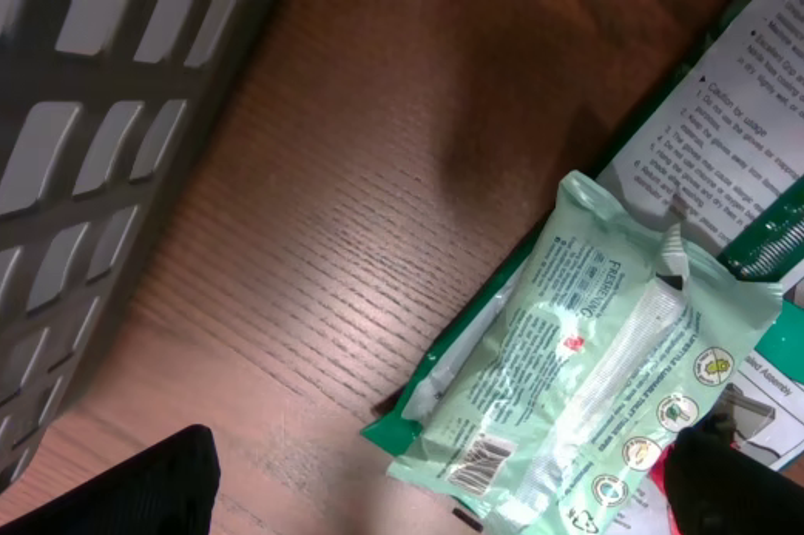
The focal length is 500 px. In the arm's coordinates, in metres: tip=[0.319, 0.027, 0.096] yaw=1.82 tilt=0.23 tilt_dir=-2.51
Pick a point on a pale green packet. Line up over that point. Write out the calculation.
Pale green packet: at (610, 352)
Spot straight below the gripper: (459, 297)
Offset right in the image ≈ 0.051 m
Offset up in the image ≈ -0.007 m
Image right, in the arm's axes = (cos(yaw), sin(yaw)) = (cos(1.82), sin(1.82)) = (-0.247, 0.969)
Image up, in the arm's axes = (-sin(yaw), cos(yaw)) = (-0.969, -0.247)
Move = offset right · image right + offset up · image up = 0.051 · (-0.247, 0.969) + (-0.007) · (-0.969, -0.247) = (-0.006, 0.051) m
Target = tip + move = (0.319, 0.027) + (-0.006, 0.051) = (0.313, 0.078) m
Length of the move = √((-0.006)² + 0.051²) = 0.051 m
Lined up before moving (within 0.02 m)? 0.051 ≥ 0.02, so no
